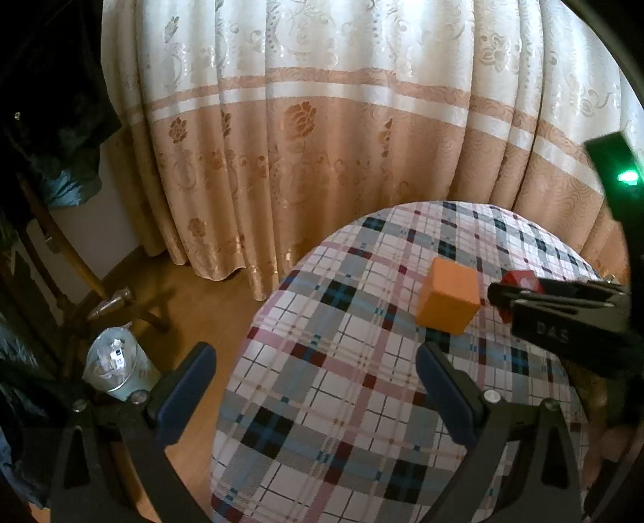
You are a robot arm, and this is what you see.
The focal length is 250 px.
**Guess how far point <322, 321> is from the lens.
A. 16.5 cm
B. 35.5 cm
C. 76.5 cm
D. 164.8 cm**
A.

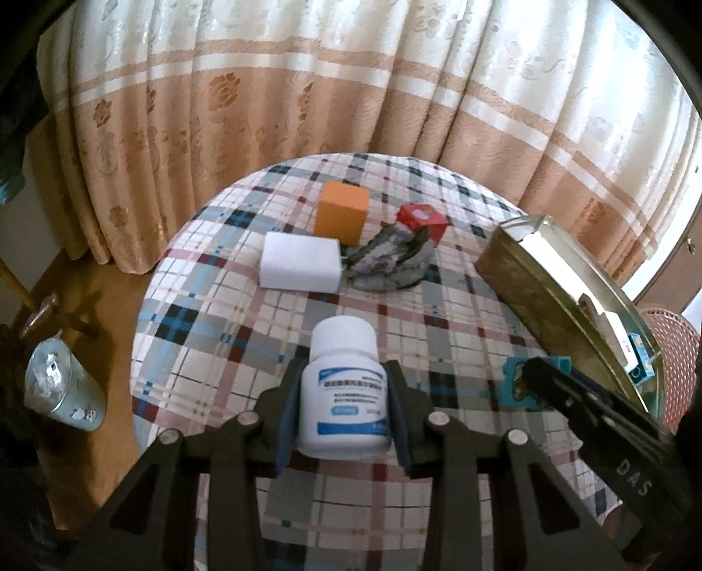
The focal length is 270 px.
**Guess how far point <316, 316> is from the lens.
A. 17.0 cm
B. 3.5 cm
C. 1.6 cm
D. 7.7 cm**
A.

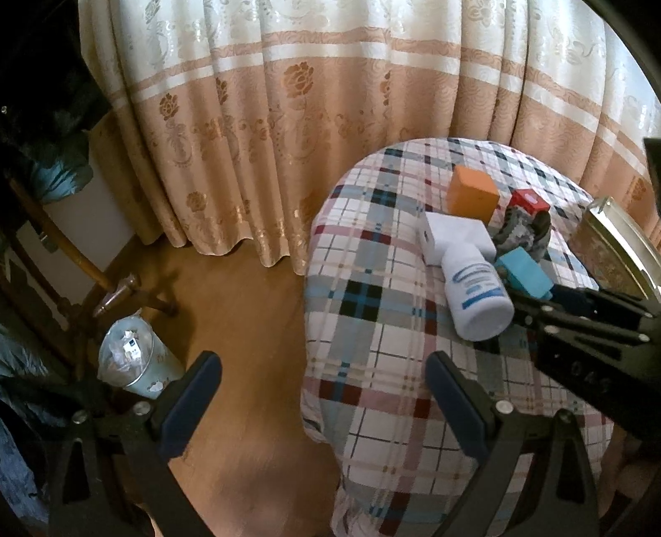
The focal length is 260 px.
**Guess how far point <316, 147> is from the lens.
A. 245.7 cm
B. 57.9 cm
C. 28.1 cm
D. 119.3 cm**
B.

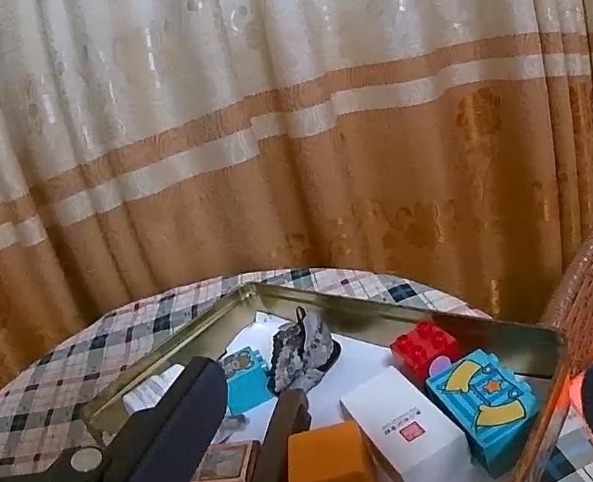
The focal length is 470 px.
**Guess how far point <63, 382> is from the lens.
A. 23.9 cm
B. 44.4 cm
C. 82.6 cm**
B.

